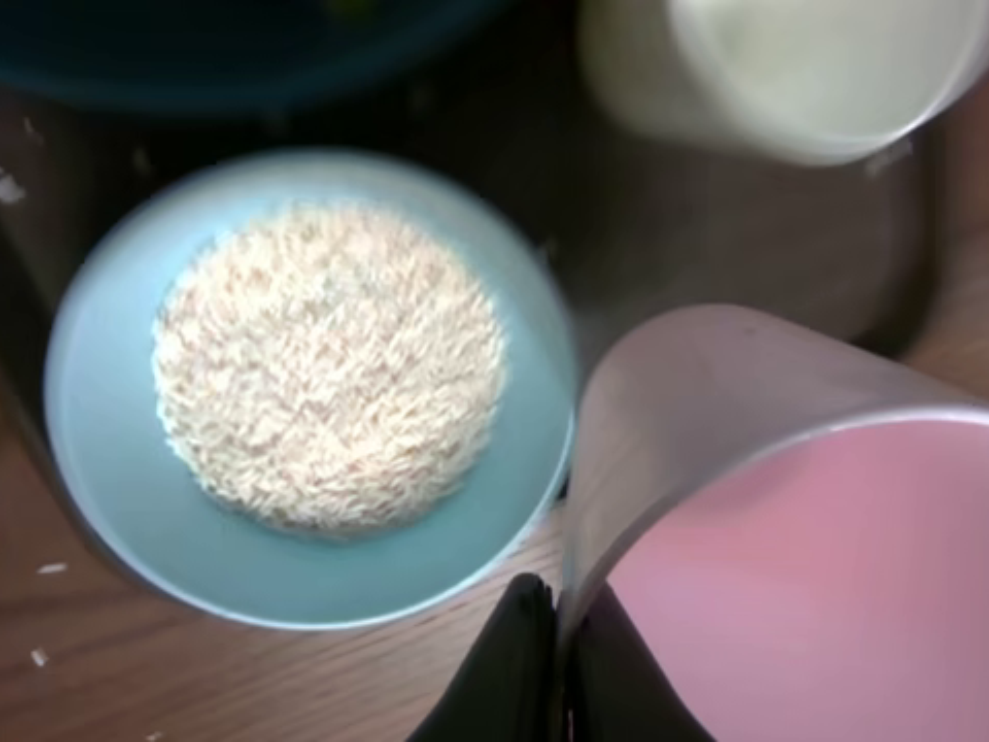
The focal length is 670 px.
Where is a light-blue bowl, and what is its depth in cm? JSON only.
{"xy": [273, 578], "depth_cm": 18.1}
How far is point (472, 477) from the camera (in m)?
0.207
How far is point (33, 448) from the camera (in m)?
0.181
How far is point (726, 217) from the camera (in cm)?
22.2
